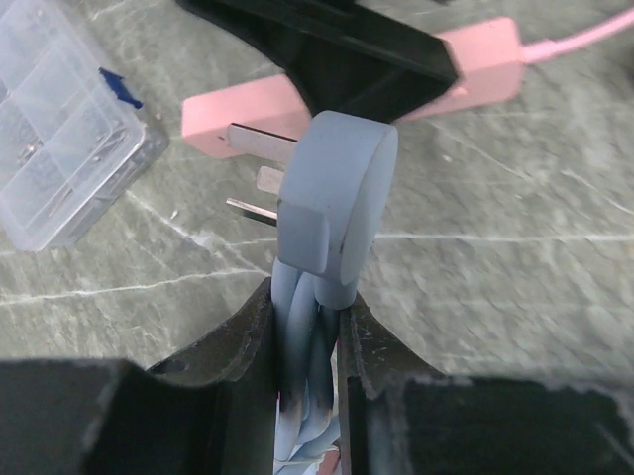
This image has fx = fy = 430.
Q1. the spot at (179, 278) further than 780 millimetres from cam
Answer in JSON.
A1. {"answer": false}

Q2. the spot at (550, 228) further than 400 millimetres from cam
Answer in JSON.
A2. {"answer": false}

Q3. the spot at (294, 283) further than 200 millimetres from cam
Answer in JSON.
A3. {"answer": false}

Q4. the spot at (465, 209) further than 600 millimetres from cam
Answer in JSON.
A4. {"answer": false}

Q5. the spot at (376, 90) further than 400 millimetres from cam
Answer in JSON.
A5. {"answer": false}

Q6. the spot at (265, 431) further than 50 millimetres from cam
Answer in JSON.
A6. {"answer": true}

